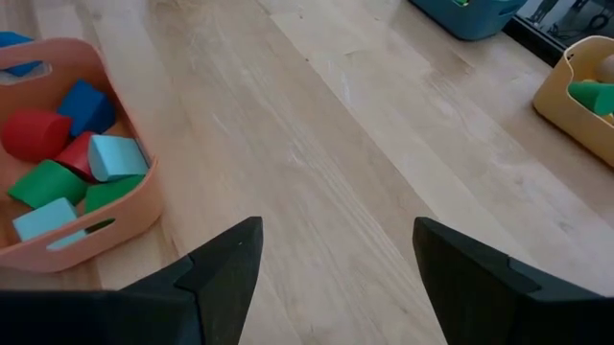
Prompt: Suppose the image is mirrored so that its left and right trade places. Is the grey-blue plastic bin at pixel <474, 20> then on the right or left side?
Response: left

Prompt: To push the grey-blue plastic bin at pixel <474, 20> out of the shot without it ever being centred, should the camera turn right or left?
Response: left

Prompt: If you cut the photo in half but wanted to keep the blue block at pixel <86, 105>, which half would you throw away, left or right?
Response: right

